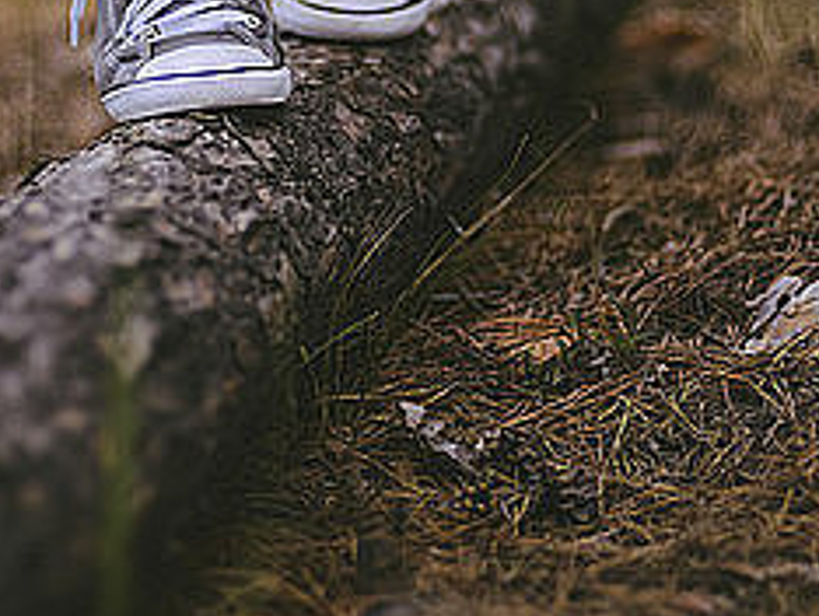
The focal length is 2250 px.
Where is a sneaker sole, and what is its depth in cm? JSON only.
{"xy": [197, 92], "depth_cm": 110.9}
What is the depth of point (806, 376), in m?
1.087
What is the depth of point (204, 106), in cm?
111.5
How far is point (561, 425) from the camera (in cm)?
108.2
